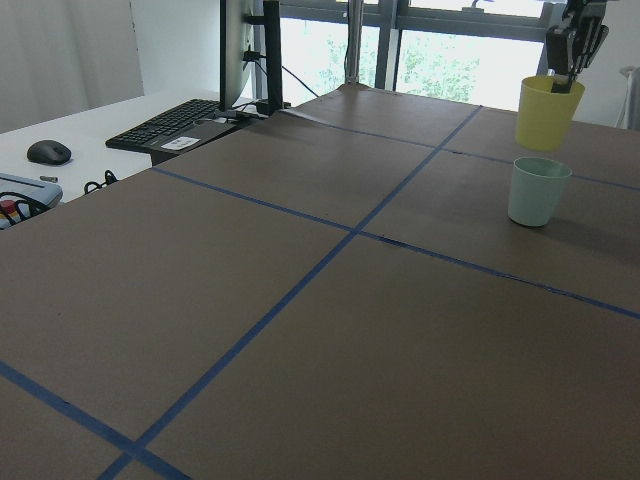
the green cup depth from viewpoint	64.3 cm
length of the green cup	10.6 cm
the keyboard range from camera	120.9 cm
